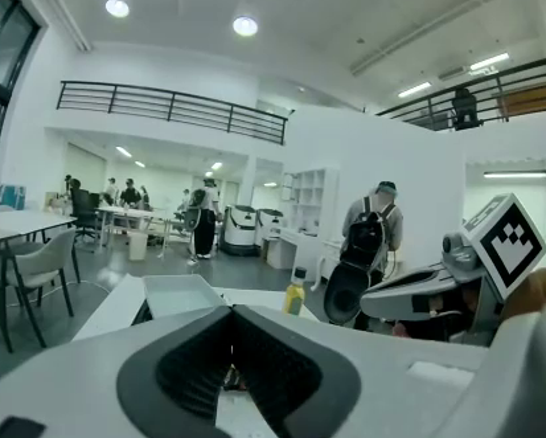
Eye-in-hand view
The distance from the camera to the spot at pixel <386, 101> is 21 feet.
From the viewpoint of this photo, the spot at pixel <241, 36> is 13 feet away.
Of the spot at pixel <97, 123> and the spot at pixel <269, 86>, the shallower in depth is the spot at pixel <97, 123>.
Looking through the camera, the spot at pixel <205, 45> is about 13 feet away.
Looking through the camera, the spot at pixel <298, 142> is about 15 feet away.
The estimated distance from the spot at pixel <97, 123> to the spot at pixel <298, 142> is 16 feet.
